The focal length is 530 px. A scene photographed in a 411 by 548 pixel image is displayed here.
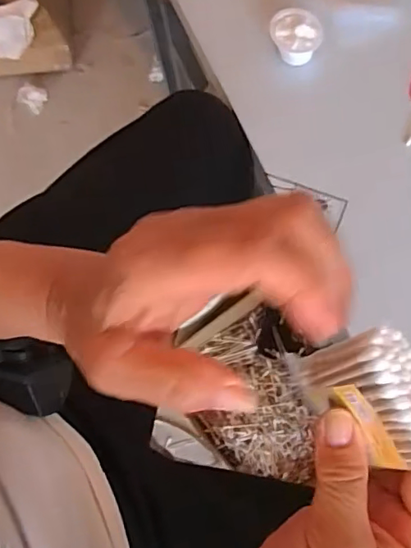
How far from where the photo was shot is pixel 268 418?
819mm

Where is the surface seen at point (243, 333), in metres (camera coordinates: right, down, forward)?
(0.073, 0.111, 0.916)

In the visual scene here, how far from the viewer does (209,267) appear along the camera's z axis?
0.180 meters

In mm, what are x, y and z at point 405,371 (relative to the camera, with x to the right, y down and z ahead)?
(70, 34, 170)

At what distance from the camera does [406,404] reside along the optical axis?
167 mm

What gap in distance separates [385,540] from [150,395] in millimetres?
111

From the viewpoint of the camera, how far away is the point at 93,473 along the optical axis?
0.995 ft

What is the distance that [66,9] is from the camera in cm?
138.7

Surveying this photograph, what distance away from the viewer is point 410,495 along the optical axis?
0.641 feet

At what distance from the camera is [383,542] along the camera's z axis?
192 millimetres

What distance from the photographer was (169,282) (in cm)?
18.8

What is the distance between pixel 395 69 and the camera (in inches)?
21.62

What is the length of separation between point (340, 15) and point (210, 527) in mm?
526

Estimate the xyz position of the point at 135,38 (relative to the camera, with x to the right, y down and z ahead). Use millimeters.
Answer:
(-126, -471, 1183)
